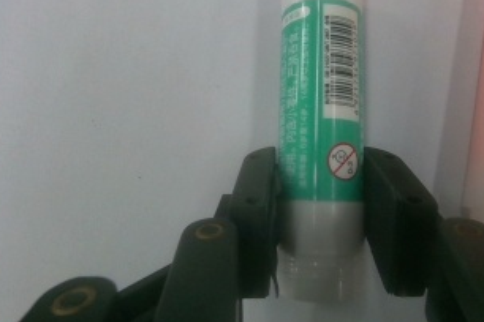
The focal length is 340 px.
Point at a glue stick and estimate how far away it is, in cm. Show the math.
Location: (321, 18)
Edge pixels: (280, 133), (361, 133)
Size in pixels = 361 − 280 = 81 px
Physical size ≈ 2.1 cm
Distance from the camera = focal length × physical size / size in pixels = 340 × 2.1 / 81 = 8.8 cm
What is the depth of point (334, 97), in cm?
8.7
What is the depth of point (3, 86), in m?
0.13
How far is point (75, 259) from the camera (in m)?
0.12
